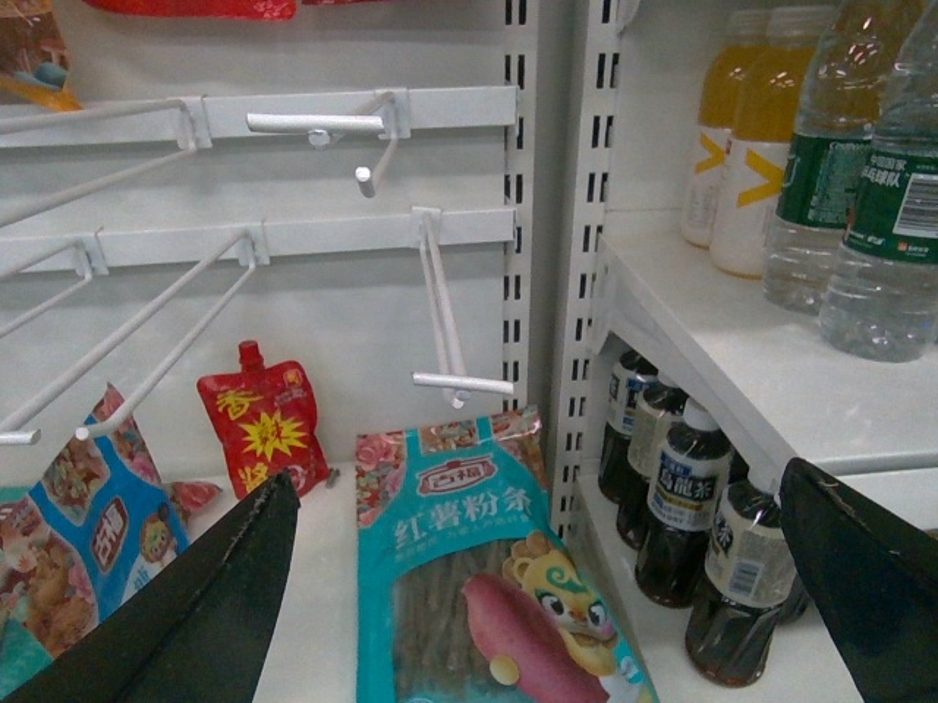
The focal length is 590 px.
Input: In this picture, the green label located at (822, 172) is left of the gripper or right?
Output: The answer is right.
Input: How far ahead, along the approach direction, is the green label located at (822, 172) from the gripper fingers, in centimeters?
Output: I'd say 29.7 centimeters.
